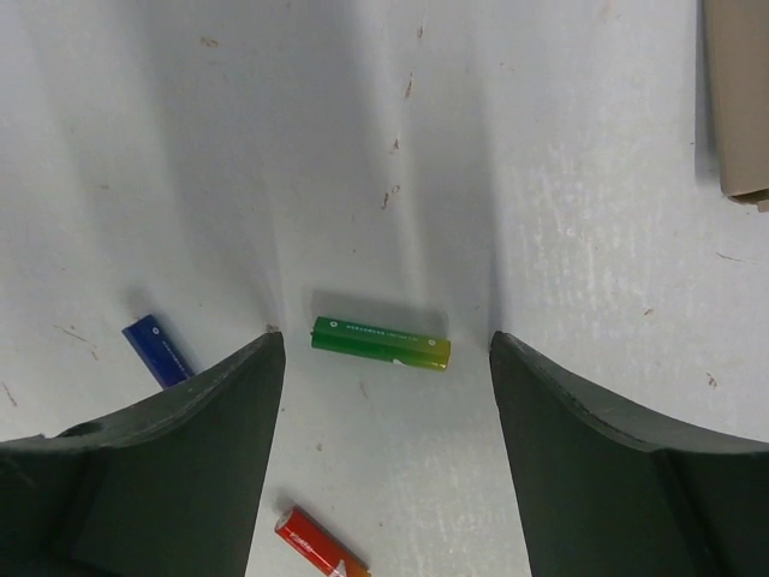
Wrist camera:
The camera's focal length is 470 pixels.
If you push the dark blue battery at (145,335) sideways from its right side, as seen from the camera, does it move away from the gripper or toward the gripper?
Away from the gripper
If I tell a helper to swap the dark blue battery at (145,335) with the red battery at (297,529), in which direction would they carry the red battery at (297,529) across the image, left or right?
Left
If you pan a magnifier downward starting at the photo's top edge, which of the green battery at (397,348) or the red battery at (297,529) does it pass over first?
The green battery
